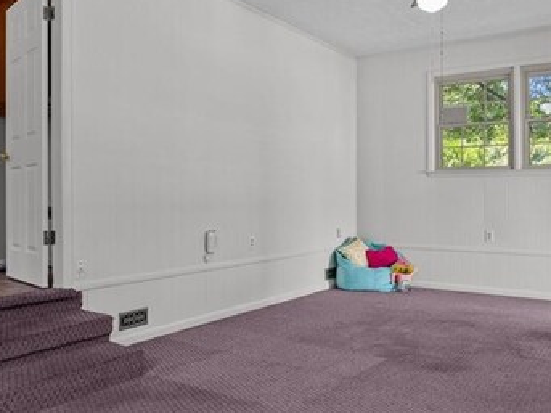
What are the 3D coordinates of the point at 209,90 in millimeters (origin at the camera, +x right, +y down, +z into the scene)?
(-552, -974, 4959)

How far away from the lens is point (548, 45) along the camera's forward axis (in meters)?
6.02

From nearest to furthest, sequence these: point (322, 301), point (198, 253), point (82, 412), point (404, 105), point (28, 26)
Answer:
1. point (82, 412)
2. point (28, 26)
3. point (198, 253)
4. point (322, 301)
5. point (404, 105)

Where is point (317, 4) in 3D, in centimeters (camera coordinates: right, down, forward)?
(38, -183, 531)

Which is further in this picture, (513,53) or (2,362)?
(513,53)

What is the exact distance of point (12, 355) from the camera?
3.10 m

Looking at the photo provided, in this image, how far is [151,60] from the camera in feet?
14.4

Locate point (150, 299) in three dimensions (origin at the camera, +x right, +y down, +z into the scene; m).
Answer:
(-0.92, 0.69, 4.38)

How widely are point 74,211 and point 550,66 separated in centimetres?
492

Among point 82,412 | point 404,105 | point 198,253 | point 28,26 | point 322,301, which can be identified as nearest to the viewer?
point 82,412

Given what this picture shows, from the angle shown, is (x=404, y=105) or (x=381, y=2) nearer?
(x=381, y=2)

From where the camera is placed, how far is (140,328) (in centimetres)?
428

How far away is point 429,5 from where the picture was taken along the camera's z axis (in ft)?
12.2

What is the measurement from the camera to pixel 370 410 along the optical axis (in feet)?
9.57

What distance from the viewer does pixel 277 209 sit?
5.87 metres

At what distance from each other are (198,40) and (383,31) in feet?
7.31

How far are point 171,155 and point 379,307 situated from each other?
8.06 ft

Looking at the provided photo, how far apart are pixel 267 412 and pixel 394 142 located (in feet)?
15.5

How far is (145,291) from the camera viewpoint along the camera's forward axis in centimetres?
434

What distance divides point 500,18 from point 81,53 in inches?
157

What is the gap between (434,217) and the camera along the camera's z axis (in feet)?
22.2

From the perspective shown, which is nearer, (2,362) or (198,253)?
(2,362)

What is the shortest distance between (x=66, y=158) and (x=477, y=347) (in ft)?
10.1
